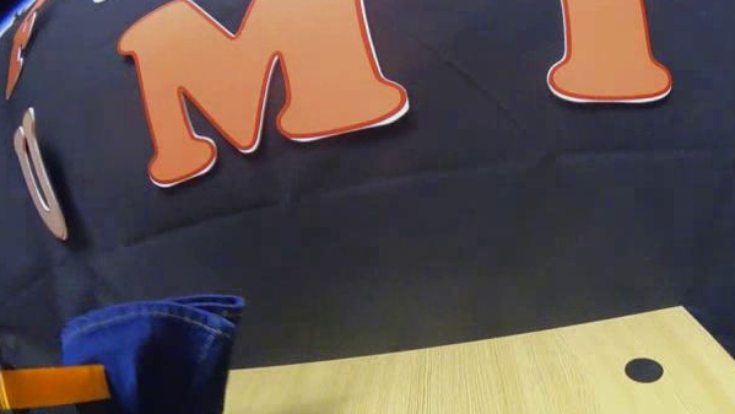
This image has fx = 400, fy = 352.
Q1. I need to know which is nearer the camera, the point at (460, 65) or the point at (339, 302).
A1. the point at (460, 65)

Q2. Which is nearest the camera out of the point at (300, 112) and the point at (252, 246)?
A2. the point at (300, 112)

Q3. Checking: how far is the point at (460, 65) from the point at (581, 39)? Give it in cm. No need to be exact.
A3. about 13 centimeters

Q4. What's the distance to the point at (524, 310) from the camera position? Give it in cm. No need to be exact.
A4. about 49 centimeters

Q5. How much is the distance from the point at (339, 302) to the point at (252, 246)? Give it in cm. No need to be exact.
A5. about 15 centimeters

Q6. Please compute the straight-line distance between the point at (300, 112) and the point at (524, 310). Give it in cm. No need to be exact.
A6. about 41 centimeters

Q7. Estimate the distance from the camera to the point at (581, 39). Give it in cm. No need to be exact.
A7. about 34 centimeters

